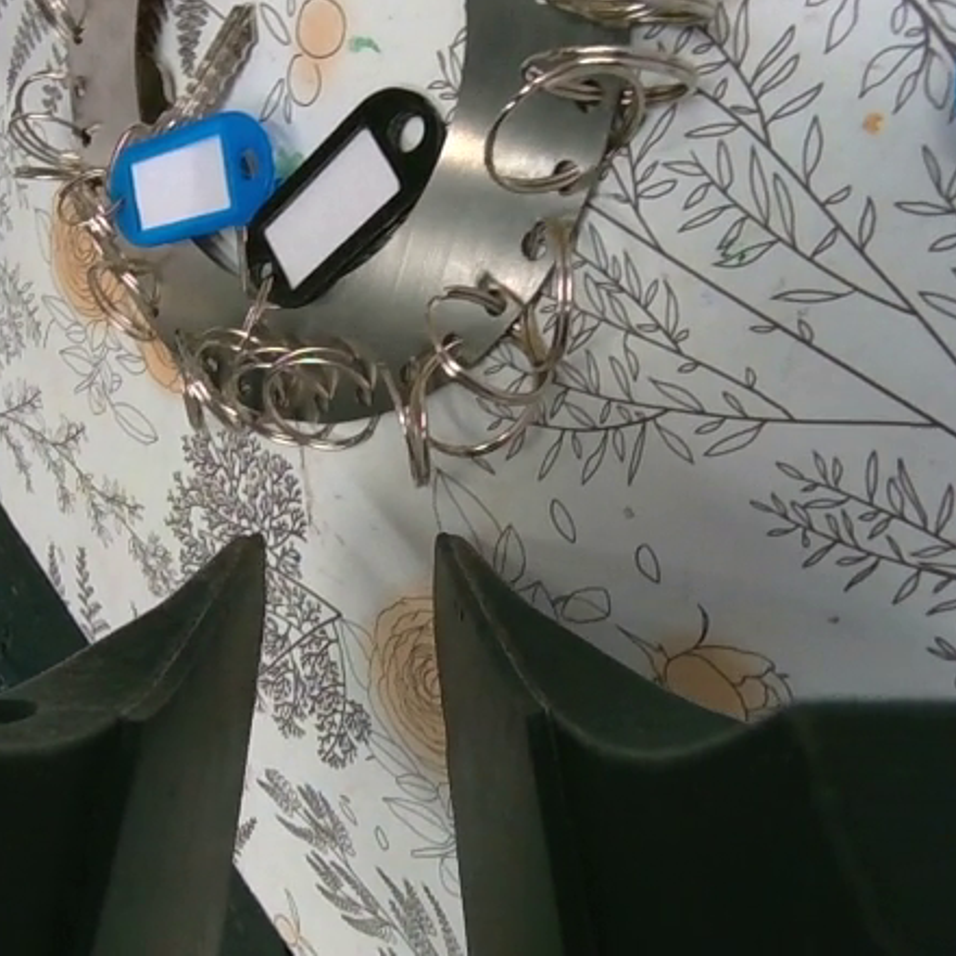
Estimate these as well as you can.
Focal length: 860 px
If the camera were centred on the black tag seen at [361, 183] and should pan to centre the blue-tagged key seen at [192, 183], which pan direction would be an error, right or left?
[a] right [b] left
[a]
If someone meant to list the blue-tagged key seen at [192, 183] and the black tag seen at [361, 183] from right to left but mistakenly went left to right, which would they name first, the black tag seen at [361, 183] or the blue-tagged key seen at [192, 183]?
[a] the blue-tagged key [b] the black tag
[a]
